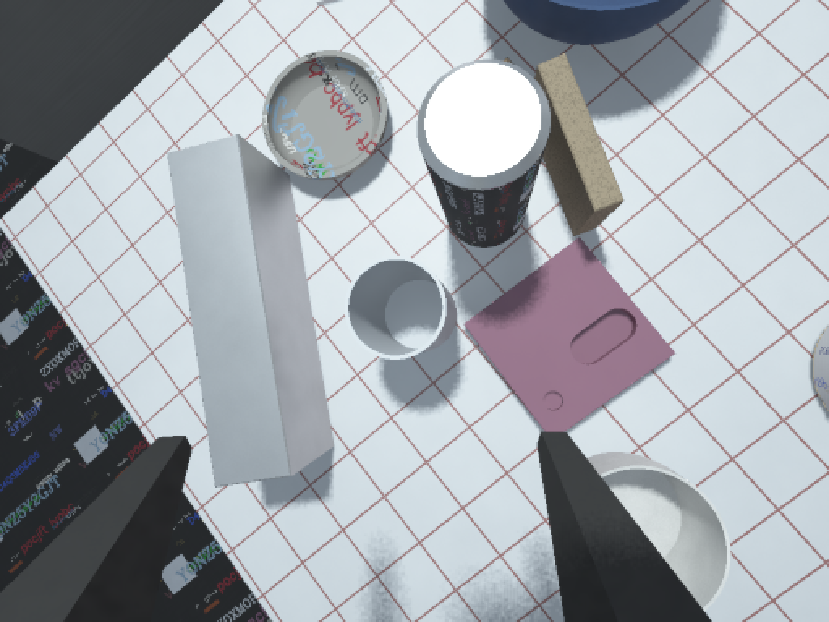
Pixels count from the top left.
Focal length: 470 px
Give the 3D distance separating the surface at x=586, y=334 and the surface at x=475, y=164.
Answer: approx. 0.160 meters
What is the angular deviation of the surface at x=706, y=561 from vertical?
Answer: approx. 2 deg
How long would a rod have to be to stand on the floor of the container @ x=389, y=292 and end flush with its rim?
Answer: approx. 0.082 meters
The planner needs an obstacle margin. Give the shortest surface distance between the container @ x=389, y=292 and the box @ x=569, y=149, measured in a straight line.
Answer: approx. 0.087 meters
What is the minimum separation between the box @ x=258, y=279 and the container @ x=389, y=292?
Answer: approx. 0.049 meters
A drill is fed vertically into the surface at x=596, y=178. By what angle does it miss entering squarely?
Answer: approx. 0 deg
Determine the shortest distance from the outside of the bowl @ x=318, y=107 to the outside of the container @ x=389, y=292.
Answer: approx. 0.078 meters
